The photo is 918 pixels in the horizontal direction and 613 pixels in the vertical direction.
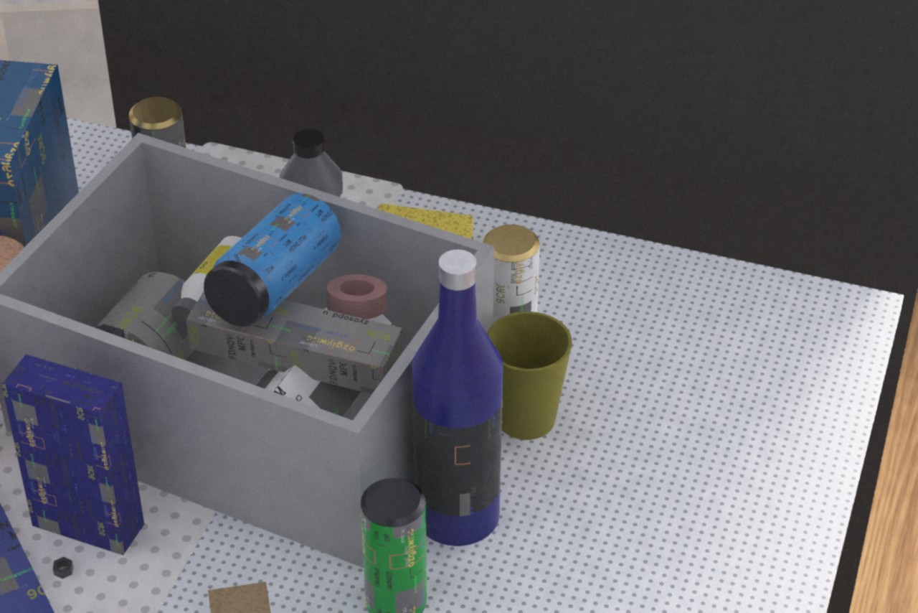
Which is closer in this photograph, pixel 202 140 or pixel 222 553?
pixel 222 553

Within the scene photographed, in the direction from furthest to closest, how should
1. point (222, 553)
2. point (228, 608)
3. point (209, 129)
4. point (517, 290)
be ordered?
point (209, 129) > point (517, 290) > point (222, 553) > point (228, 608)

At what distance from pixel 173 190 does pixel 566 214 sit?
0.506 meters

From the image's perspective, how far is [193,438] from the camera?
5.685ft

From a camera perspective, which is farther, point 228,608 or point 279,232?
point 279,232

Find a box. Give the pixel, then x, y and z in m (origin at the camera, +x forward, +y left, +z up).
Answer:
(74,453), at (1.676, 0.324, -0.124)

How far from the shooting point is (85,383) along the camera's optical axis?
65.05 inches

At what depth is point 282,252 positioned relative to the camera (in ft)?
5.775

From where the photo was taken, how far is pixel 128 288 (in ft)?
6.469

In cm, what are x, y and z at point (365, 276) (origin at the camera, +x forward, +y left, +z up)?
(182.9, 8.6, 2.7)

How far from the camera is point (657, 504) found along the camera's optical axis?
179.5 centimetres

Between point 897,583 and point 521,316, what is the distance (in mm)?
1198

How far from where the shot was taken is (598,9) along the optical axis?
6.715ft

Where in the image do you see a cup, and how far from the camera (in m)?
[531, 387], 1.794 m

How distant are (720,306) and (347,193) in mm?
419

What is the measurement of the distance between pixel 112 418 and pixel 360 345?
231mm

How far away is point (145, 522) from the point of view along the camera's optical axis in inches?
69.97

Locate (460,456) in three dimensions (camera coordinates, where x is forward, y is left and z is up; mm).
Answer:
(1681, -2, -127)

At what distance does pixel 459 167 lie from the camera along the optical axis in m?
2.248
